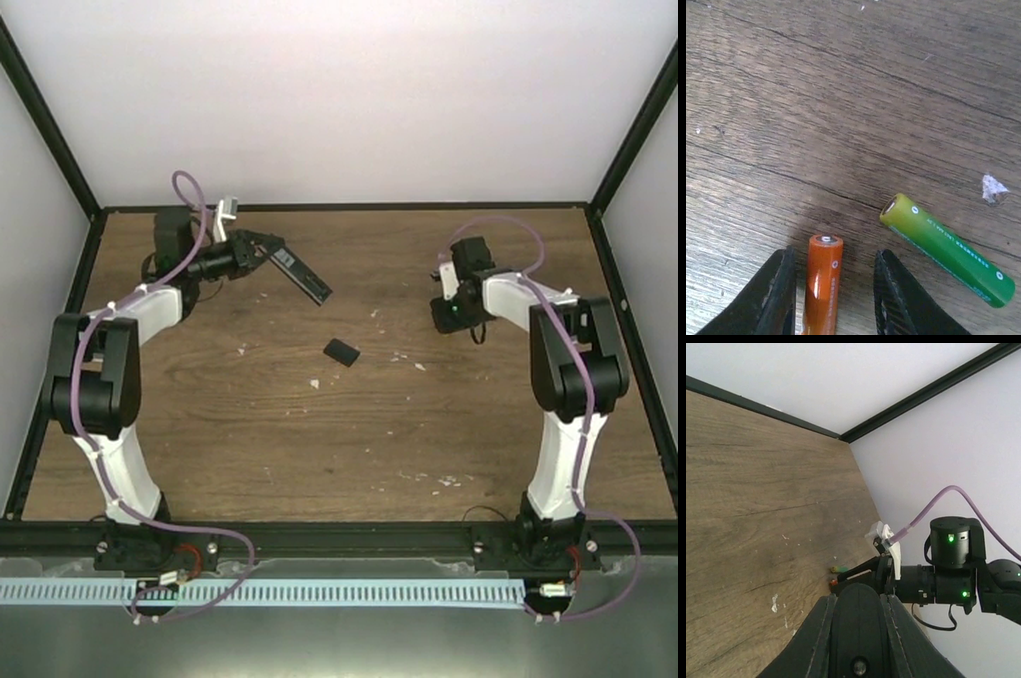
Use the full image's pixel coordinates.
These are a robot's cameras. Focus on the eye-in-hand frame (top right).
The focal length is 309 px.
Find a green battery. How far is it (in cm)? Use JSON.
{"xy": [950, 250], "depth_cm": 8.7}
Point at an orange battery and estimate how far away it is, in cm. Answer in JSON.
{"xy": [822, 288], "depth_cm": 9.0}
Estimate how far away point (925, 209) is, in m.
0.095
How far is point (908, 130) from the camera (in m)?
0.094
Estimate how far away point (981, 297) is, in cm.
8.8
